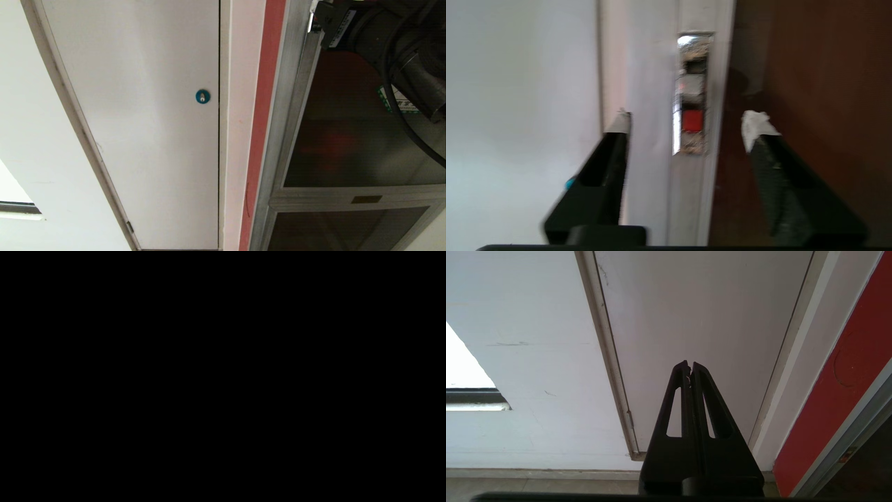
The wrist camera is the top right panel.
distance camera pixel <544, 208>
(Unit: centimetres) 52.0 centimetres
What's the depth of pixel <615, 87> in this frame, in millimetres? 393 millimetres
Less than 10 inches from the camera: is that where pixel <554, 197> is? No
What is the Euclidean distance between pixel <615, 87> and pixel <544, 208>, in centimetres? 35.3 centimetres
